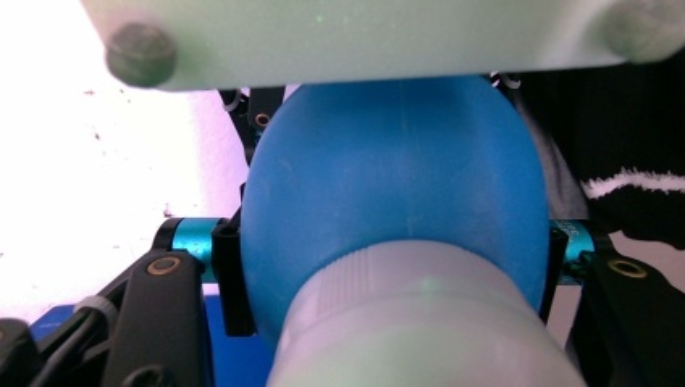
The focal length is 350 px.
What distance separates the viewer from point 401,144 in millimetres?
76

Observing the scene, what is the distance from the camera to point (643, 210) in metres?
0.335

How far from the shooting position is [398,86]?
0.262 feet

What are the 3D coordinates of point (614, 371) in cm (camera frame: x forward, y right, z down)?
(6.6, 5.2, 3.4)

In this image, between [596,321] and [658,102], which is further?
[658,102]

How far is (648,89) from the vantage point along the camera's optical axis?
0.946ft

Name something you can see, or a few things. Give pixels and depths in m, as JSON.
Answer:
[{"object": "bottle", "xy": [388, 210], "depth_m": 0.074}, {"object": "pale grey ribbed cap", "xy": [420, 321], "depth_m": 0.053}]

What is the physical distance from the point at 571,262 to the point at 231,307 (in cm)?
9.6

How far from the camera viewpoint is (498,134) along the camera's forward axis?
0.082m

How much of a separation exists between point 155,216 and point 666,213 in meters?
0.455

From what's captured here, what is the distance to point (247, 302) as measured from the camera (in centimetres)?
10.1

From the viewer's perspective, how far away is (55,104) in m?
0.249

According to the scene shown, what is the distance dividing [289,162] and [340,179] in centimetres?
1.4

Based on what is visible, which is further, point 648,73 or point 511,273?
point 648,73

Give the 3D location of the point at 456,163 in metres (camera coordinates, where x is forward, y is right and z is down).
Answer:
(0.077, 0.025, -0.007)

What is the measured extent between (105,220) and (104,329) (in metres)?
0.248

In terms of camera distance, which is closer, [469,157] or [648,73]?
[469,157]

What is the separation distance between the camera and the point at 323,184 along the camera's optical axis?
77mm
